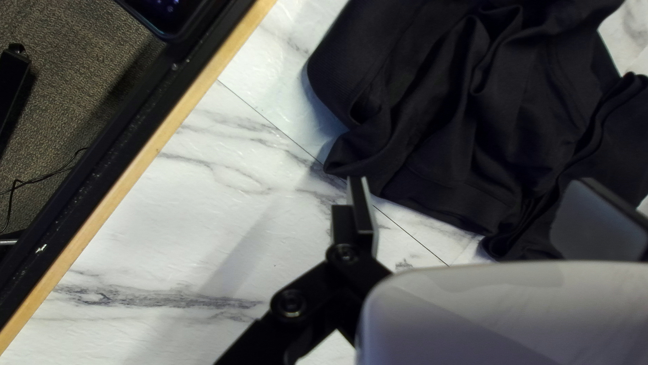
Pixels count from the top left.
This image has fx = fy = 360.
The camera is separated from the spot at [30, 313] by 22.2 cm.
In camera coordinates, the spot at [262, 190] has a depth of 25.1 cm.
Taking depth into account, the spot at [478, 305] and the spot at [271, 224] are 20.9 cm apart.
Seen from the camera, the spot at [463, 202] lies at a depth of 32.8 cm.
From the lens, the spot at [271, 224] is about 26.7 cm away.
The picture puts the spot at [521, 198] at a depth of 34.6 cm.
